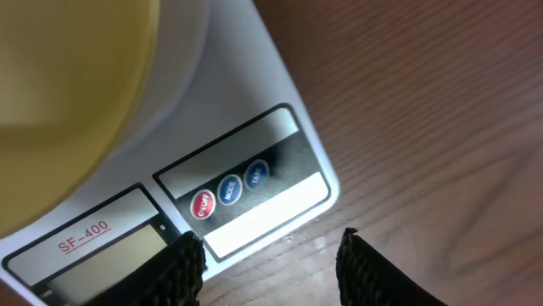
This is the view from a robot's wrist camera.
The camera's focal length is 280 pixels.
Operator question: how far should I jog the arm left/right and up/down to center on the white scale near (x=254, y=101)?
left by 0.007 metres, up by 0.039 metres

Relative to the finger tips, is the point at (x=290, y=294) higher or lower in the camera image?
lower

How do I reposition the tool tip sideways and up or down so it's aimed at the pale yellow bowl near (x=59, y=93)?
left by 0.069 metres, up by 0.050 metres

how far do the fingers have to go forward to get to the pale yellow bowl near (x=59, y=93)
0.018 metres

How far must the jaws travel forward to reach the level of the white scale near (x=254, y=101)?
0.047 metres

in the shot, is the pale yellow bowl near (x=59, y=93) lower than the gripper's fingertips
no

